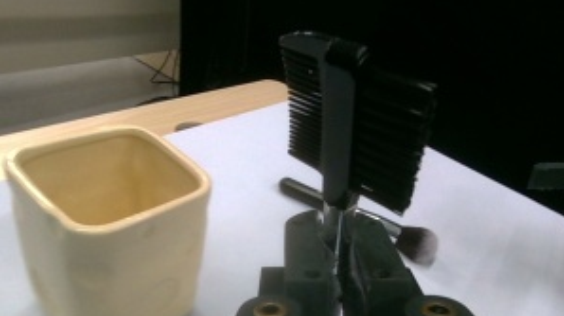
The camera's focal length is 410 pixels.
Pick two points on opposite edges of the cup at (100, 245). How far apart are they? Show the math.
Physical size ≈ 9.6 cm
Opposite edges: (28, 262), (207, 221)
Apparent size = √((207 − 28)² + (262 − 221)²) = 184 px
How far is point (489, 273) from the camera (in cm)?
40.1
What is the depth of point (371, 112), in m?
0.079
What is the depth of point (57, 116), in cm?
162.4
